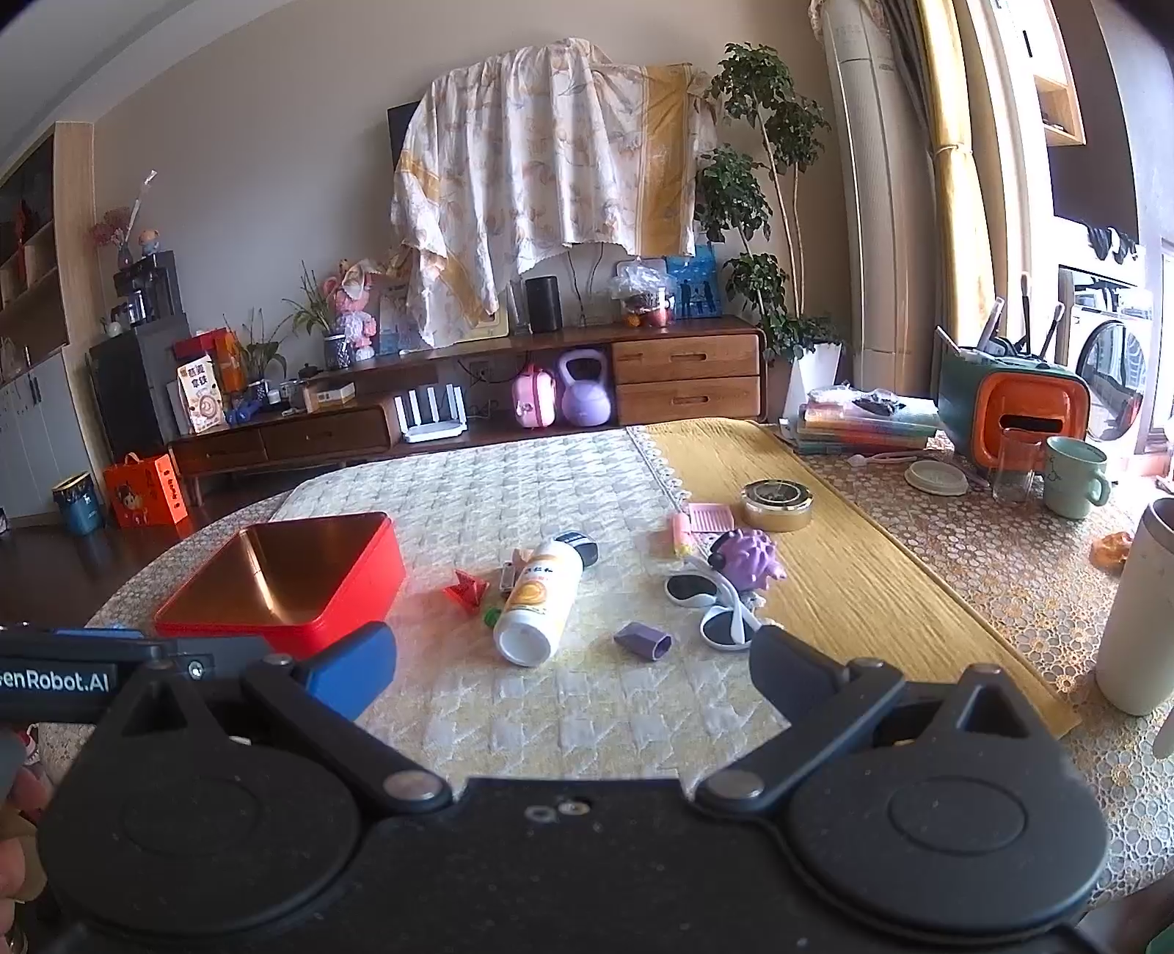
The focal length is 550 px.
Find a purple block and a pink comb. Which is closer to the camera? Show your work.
Purple block: pixel (644, 641), depth ≈ 36.3 cm
Pink comb: pixel (701, 522), depth ≈ 52.4 cm
Depths: 36.3 < 52.4
Closer: purple block
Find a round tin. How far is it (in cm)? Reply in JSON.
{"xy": [776, 505], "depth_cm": 49.8}
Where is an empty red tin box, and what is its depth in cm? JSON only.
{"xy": [294, 580], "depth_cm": 50.3}
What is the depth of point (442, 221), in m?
1.792
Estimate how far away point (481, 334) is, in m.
1.990
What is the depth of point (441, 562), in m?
0.518
